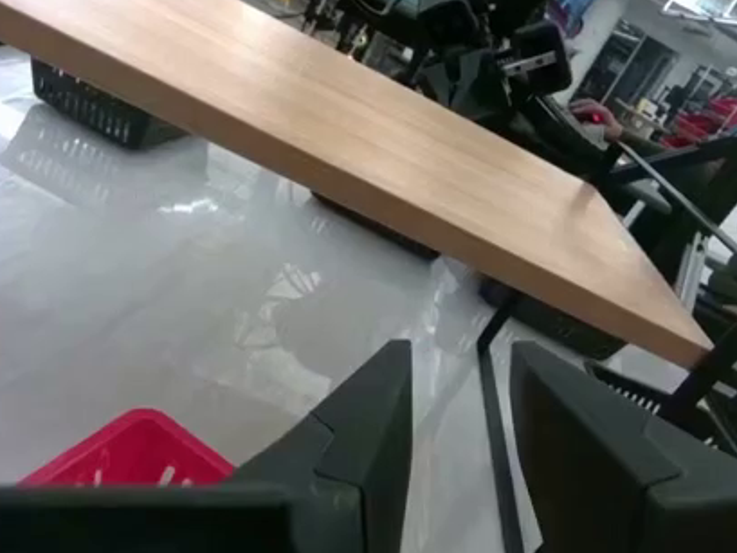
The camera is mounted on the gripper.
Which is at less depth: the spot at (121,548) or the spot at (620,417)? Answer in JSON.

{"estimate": "spot at (121,548)"}

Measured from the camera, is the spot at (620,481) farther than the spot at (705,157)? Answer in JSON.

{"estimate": false}

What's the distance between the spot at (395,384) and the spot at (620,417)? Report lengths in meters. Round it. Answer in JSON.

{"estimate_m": 0.03}

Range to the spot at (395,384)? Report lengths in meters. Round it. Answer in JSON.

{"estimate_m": 0.09}

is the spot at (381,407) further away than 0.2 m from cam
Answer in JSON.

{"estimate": false}

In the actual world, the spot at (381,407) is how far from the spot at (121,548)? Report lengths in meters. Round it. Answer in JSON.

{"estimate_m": 0.04}

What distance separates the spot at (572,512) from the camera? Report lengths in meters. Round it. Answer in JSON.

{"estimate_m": 0.08}

